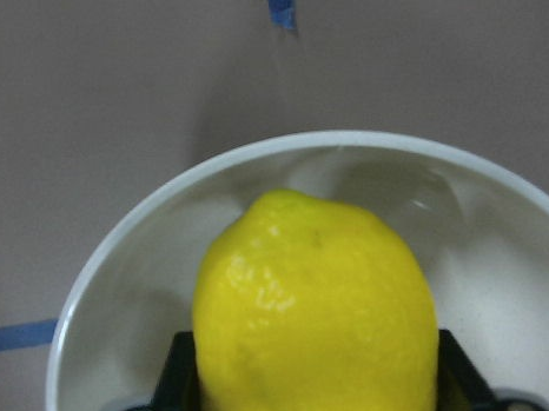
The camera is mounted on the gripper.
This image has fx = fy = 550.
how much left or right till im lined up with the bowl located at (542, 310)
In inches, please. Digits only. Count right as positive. 2.9
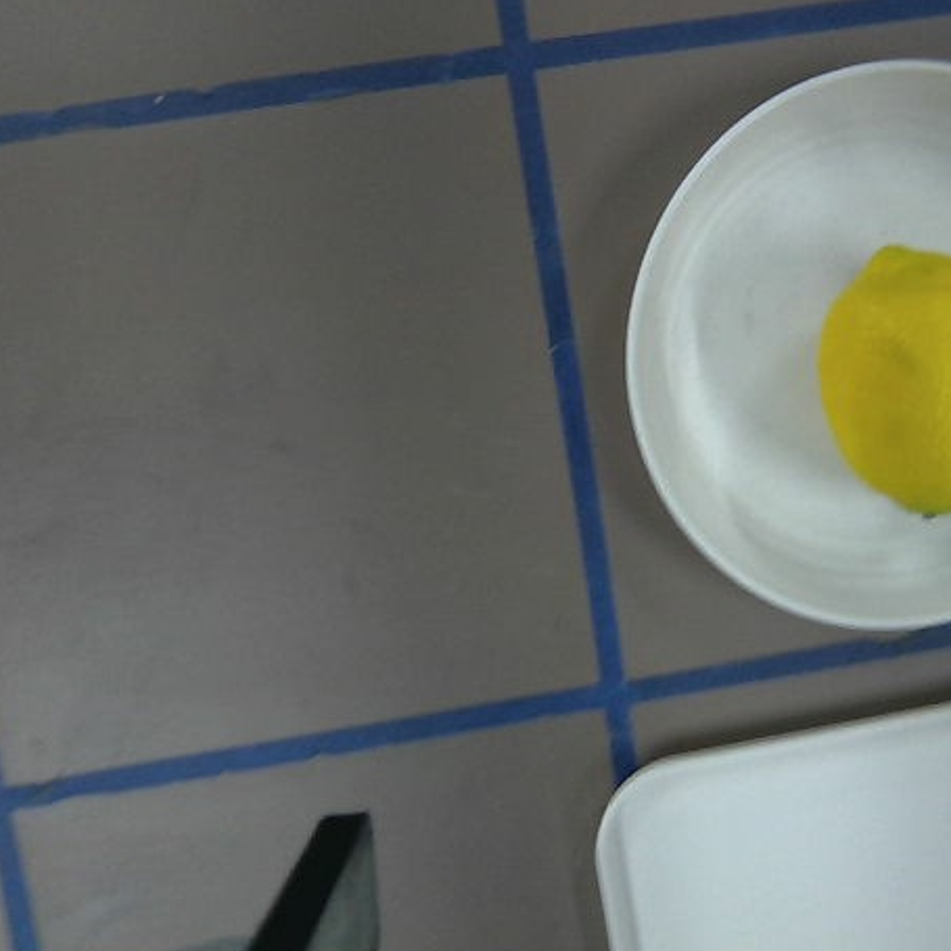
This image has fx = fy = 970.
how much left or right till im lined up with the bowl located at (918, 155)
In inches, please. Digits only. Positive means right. 4.2
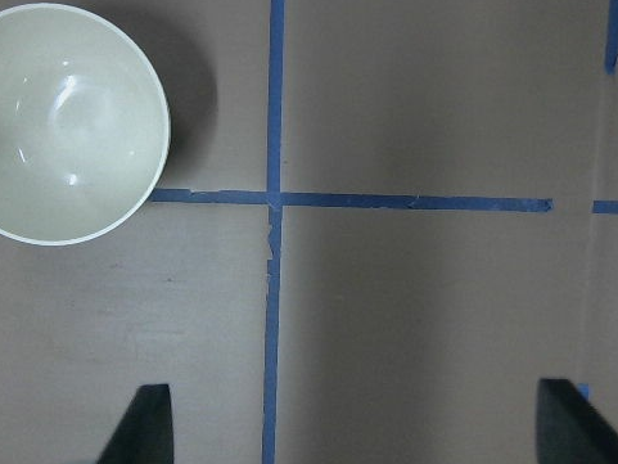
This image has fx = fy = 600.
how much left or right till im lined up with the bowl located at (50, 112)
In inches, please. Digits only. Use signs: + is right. -8.0
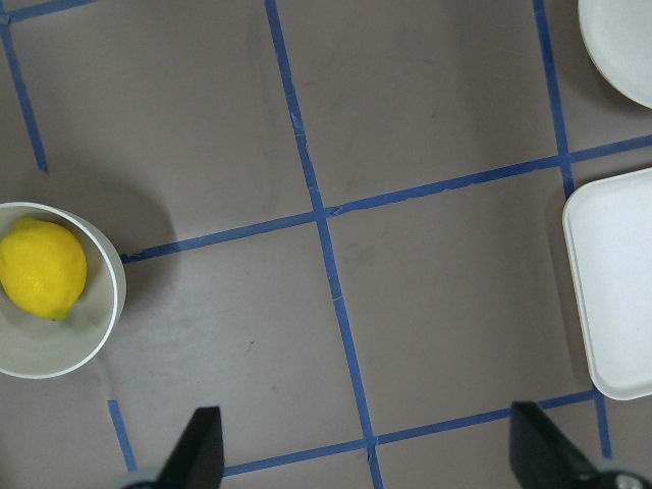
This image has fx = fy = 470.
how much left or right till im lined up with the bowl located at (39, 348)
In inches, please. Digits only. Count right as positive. -10.9
